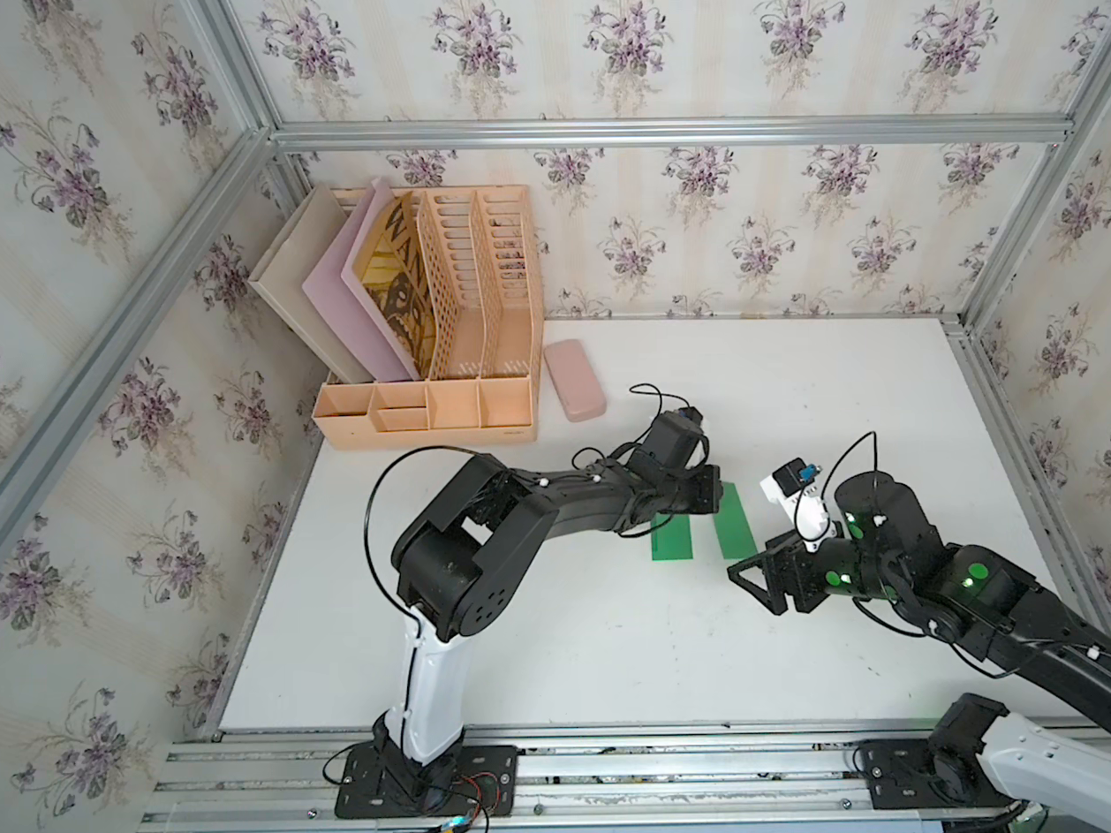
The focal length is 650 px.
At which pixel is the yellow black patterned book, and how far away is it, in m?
(392, 268), 1.000 m
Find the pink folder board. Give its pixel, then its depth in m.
(335, 276), 0.869 m
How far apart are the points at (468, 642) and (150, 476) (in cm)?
49.6
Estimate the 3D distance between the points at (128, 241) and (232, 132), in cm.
26.2
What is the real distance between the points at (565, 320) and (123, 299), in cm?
69.4
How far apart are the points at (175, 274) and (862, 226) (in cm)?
101.7
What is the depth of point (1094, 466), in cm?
97.3
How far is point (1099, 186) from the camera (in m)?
0.958
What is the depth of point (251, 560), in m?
0.944
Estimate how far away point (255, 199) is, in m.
0.974
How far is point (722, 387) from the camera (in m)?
1.126
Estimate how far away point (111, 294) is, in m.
0.703
